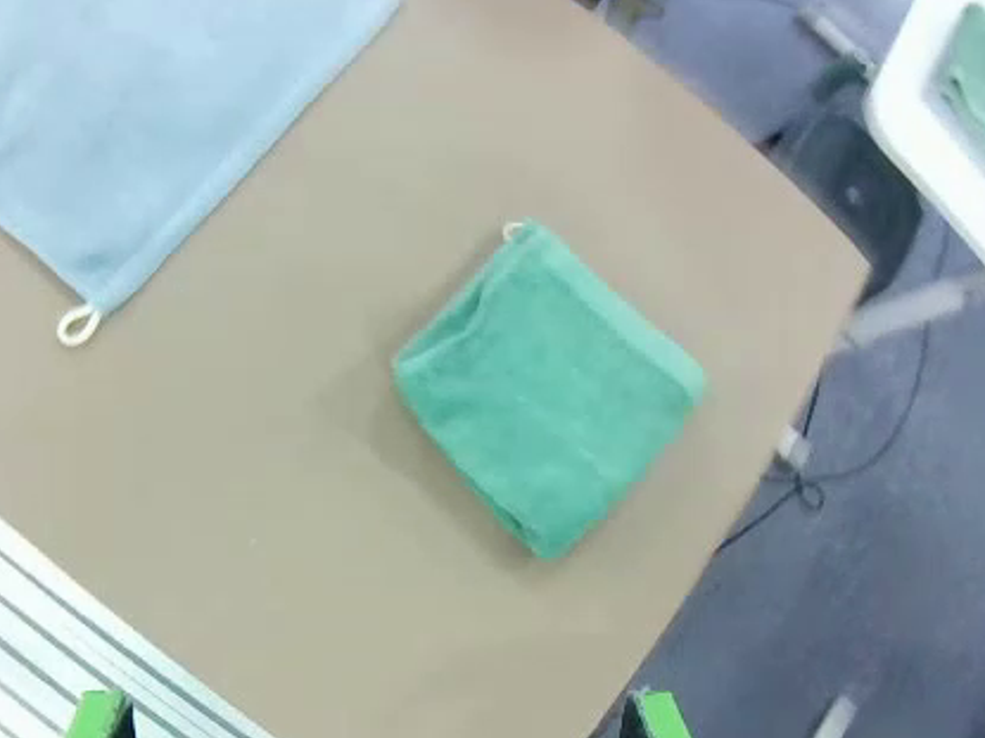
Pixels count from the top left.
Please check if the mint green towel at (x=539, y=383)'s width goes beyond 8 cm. yes
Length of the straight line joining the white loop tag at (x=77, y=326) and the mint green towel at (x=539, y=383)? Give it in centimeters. 31.7 cm
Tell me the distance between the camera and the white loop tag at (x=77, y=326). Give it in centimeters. 55.7 cm
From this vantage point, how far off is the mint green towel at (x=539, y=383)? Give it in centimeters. 57.3 cm
